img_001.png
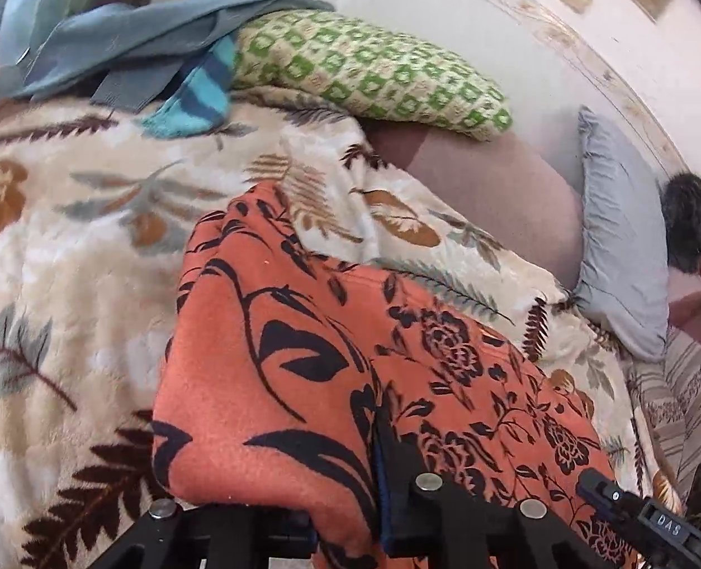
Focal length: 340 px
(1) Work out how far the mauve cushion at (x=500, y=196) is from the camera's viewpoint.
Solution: 62.8 cm.
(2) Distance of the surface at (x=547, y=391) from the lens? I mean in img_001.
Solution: 32.7 cm.
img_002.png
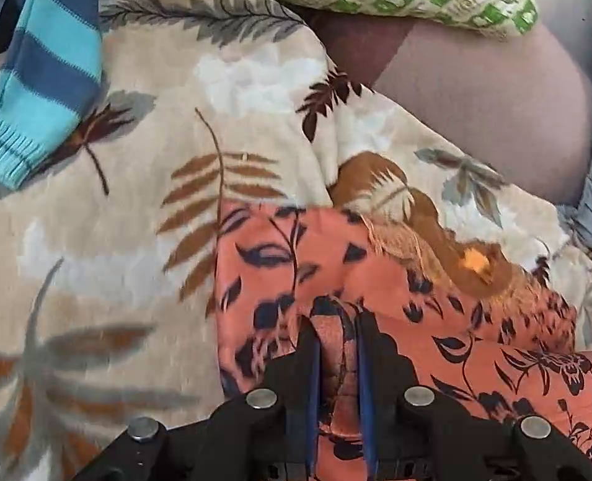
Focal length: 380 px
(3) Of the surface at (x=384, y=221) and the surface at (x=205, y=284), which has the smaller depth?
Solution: The surface at (x=205, y=284).
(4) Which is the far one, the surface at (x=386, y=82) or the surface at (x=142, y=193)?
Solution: The surface at (x=386, y=82).
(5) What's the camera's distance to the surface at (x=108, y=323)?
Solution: 19.8 cm.
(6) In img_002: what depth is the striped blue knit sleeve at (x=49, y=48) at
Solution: 22.2 cm.
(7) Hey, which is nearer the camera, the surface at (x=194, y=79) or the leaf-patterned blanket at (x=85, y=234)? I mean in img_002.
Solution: The leaf-patterned blanket at (x=85, y=234).
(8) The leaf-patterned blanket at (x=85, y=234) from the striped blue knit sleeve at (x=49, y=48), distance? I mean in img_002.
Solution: 15.7 cm.
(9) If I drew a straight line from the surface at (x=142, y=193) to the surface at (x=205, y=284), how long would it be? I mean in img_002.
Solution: 7.5 cm.
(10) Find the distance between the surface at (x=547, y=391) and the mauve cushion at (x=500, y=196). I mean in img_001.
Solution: 42.8 cm.
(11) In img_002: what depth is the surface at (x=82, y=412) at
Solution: 16.8 cm.
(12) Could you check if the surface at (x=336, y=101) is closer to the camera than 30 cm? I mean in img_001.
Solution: No.
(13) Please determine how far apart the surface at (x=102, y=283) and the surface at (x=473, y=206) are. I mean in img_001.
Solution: 63.2 cm.
